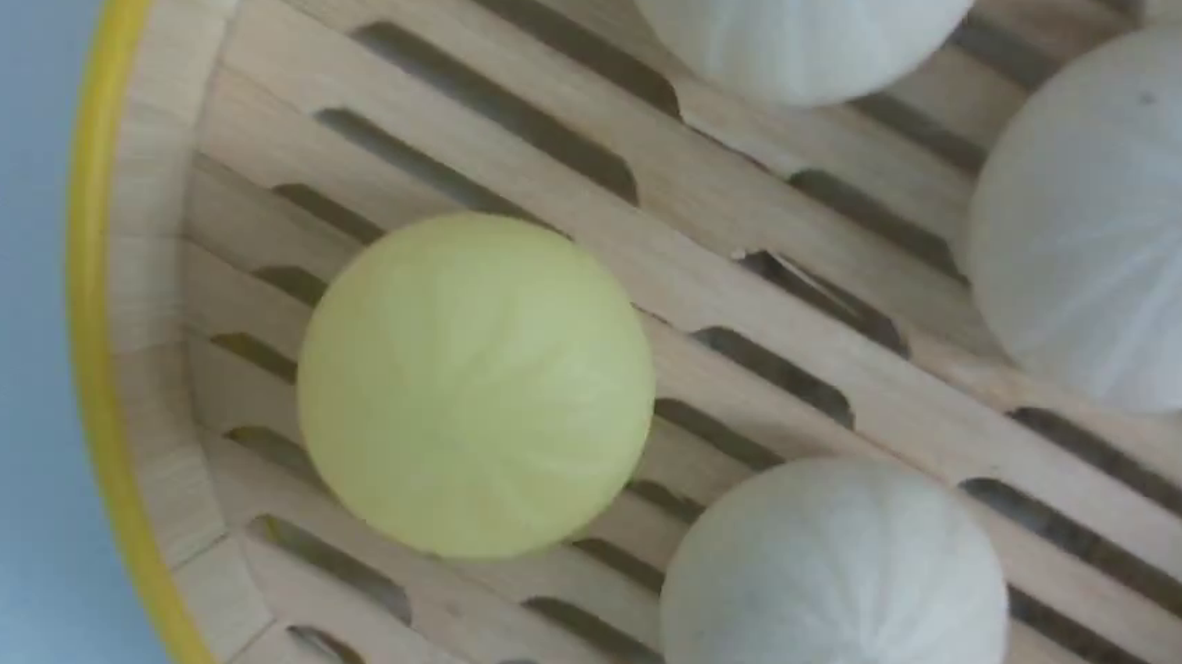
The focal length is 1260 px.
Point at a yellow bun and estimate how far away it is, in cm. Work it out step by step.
Location: (474, 384)
Opposite edges: (304, 338), (648, 436)
Apparent size = sqrt((648 - 304)^2 + (436 - 338)^2) = 358 px
Physical size ≈ 5.5 cm
Depth = focal length * physical size / apparent size = 1260 * 5.5 / 358 = 19.4 cm
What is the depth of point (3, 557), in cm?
27.5
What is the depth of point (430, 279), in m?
0.185
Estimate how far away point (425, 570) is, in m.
0.227
